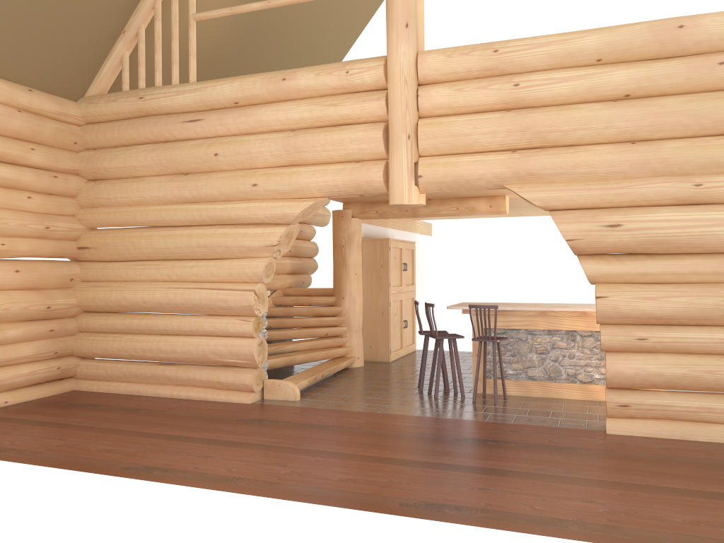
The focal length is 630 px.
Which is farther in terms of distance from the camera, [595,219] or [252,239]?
[252,239]

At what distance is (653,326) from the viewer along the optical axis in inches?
268

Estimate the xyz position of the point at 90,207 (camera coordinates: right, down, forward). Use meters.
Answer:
(-4.15, -0.98, 9.60)

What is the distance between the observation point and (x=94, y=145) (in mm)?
9594

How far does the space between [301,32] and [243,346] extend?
7.24 m

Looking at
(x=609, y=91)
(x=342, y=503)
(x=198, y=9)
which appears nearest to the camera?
(x=342, y=503)

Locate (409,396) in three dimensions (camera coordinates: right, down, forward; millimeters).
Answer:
(672, 1768, 8831)

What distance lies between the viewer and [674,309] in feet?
21.7

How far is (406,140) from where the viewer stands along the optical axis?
7.64 m

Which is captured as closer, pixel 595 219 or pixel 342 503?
pixel 342 503

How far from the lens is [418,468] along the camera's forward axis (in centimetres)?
567

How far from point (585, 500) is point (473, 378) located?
423 cm

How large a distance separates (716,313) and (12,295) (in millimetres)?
8658

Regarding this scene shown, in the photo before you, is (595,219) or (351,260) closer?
(595,219)

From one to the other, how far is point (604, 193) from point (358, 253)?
5.51 m

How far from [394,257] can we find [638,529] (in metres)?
8.60

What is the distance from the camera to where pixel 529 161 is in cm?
717

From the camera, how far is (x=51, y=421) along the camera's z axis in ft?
24.8

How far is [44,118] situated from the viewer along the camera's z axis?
9.01 meters

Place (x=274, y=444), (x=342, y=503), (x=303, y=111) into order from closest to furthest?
1. (x=342, y=503)
2. (x=274, y=444)
3. (x=303, y=111)

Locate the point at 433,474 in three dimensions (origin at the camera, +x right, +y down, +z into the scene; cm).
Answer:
(63, 178, 549)

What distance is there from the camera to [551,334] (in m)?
8.79

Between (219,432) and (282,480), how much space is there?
6.06ft
